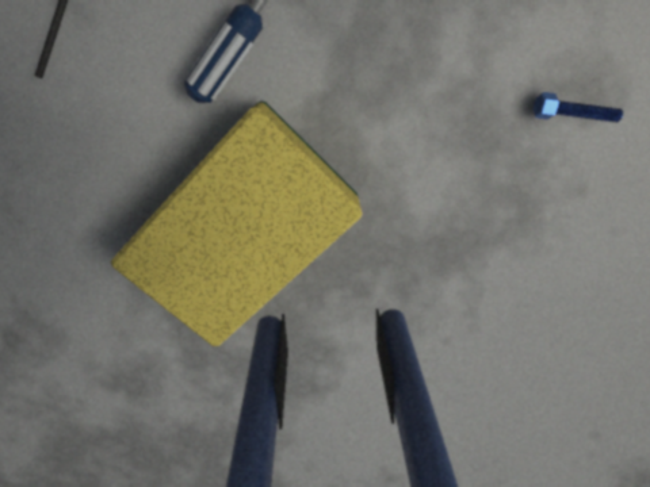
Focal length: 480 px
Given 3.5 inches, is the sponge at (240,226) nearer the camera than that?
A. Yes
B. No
B
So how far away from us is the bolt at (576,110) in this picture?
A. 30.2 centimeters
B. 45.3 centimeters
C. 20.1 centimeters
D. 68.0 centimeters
C
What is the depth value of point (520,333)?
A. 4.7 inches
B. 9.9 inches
B
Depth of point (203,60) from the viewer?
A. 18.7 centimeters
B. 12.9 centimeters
A
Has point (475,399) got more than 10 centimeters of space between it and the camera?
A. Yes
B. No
A
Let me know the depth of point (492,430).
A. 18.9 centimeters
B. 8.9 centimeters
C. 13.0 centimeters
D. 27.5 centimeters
D
